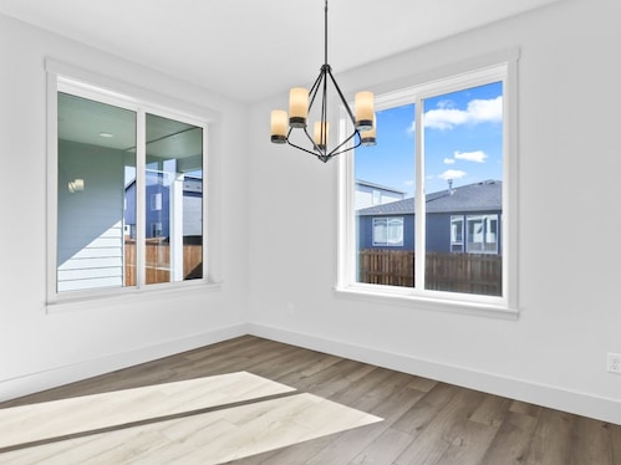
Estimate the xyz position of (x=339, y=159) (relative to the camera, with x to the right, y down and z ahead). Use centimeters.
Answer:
(29, -73, 386)

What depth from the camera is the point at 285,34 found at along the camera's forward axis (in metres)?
3.08

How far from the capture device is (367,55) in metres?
3.41

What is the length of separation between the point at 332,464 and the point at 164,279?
2.72 meters

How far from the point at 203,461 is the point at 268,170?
10.2ft

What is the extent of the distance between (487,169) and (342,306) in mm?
1819

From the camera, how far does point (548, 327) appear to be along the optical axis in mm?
2653

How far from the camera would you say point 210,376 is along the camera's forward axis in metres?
3.26

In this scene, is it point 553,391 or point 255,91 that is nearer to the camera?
point 553,391

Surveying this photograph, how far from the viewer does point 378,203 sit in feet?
12.2

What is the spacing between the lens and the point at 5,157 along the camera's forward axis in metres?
2.84

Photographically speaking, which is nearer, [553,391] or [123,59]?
[553,391]

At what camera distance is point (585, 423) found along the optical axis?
2393 millimetres

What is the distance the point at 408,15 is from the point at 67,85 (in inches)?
111

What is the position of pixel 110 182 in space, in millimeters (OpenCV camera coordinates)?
(-1856, -466, 3592)

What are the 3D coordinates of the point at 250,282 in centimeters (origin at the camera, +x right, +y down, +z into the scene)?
(-73, 62, 467)

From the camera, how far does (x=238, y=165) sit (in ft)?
15.1

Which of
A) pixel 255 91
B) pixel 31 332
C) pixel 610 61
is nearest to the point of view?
pixel 610 61

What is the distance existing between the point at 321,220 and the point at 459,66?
187 centimetres

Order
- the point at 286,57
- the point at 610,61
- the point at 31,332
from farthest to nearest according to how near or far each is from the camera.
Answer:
the point at 286,57
the point at 31,332
the point at 610,61

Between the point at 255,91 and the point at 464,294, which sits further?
the point at 255,91

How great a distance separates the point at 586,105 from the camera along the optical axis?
8.30 ft

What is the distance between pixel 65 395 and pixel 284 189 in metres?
2.71
